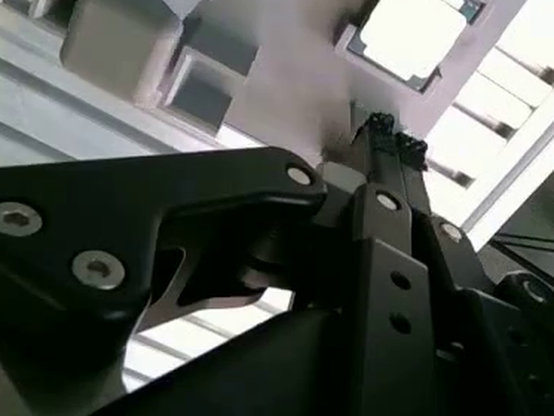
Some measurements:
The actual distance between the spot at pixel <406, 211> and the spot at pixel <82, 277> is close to 0.070 m.
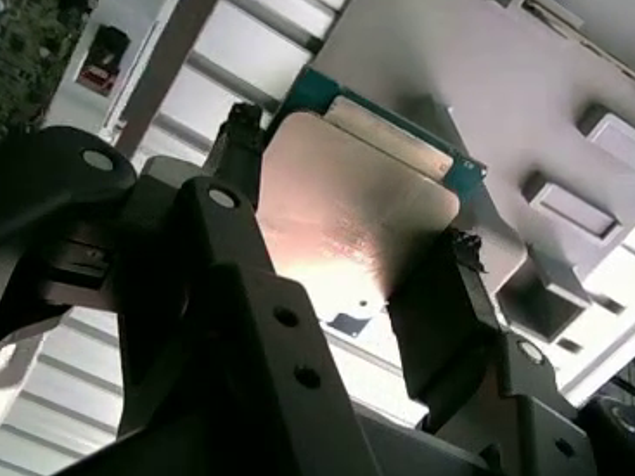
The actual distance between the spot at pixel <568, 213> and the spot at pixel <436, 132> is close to 0.108 m.
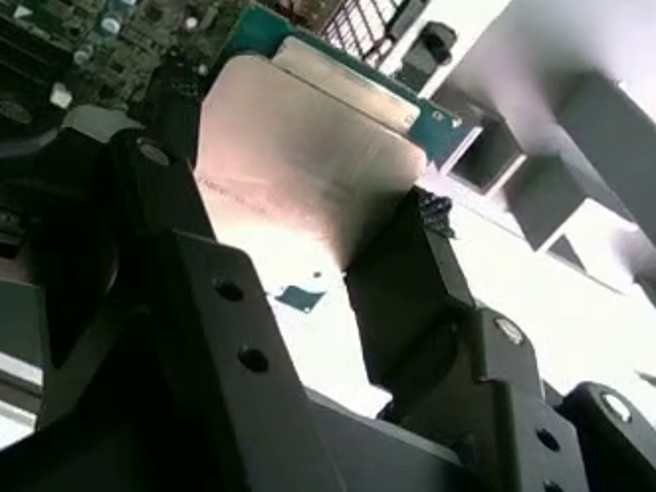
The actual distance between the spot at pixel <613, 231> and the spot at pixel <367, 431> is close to 0.388 m.
